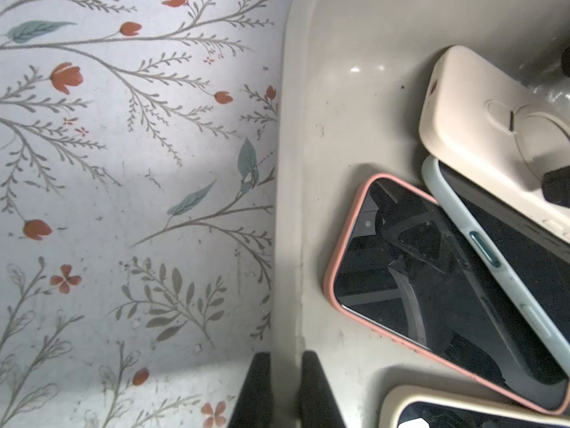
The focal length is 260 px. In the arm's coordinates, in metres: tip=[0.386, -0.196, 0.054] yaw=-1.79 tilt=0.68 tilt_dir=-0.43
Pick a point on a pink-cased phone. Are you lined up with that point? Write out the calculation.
Pink-cased phone: at (362, 192)
Going straight down, the gripper lands at: (282, 365)
Error right in the picture: about 0.048 m
Error up in the picture: about 0.070 m
Picture right, in the arm's axes = (cos(yaw), sin(yaw)) = (cos(-1.79), sin(-1.79)) = (-0.217, -0.976)
Picture up, in the arm's axes = (-sin(yaw), cos(yaw)) = (0.976, -0.217)
Move = error right * picture right + error up * picture up = 0.048 * (-0.217, -0.976) + 0.070 * (0.976, -0.217) = (0.058, -0.062) m
Goal = tip + move = (0.386, -0.196) + (0.058, -0.062) = (0.444, -0.258) m
Distance to move = sqrt(0.058^2 + (-0.062)^2) = 0.085 m
Lined up (within 0.02 m)? 0.085 >= 0.02, so no
